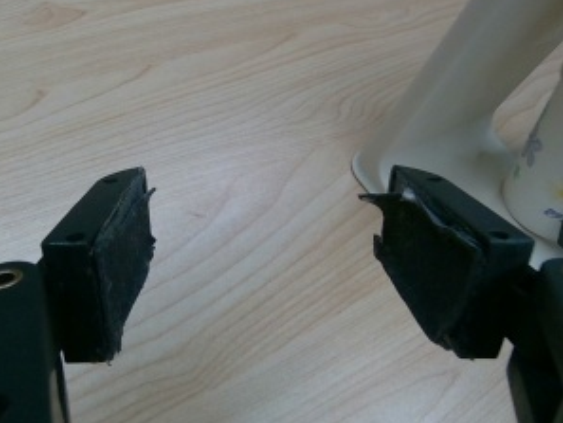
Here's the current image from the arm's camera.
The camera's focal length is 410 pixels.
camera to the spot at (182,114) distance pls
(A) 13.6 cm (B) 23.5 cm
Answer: (B)
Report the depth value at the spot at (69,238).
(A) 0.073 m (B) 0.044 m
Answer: (A)
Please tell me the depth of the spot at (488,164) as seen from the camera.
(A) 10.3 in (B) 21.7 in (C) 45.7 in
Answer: (A)
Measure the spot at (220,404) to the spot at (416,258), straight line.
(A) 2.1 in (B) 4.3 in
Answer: (B)
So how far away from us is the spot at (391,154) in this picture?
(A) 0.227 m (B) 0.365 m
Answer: (A)
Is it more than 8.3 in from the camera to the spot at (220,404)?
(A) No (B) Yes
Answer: (A)
